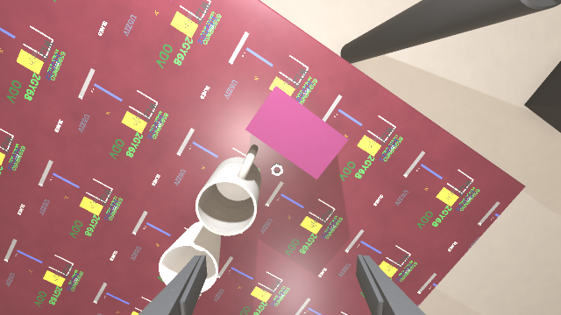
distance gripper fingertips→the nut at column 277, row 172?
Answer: 11.2 in
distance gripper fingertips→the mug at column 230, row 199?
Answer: 11.9 in
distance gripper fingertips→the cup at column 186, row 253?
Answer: 13.4 in
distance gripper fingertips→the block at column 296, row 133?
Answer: 7.8 in
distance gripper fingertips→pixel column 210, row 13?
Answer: 13.7 in
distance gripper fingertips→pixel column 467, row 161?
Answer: 16.0 in
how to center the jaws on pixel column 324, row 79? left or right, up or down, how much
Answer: right 2.4 in; up 3.8 in
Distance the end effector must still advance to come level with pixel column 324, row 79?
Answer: 11.3 in
